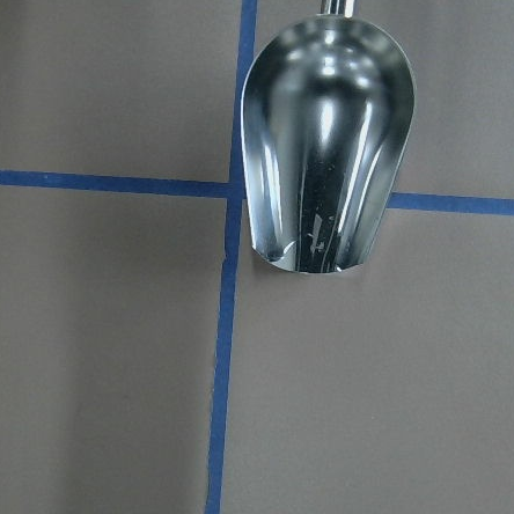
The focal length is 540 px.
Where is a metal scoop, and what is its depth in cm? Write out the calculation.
Pixel: (329, 144)
Opposite edges: (241, 125), (410, 125)
Span in pixels = 410 − 241 = 169 px
Real span ≈ 9.6 cm
Distance from the camera = focal length × real span ÷ span in pixels = 540 × 9.6 ÷ 169 = 30.7 cm
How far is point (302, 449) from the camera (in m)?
0.346
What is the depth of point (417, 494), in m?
0.340
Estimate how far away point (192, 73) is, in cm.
35.1
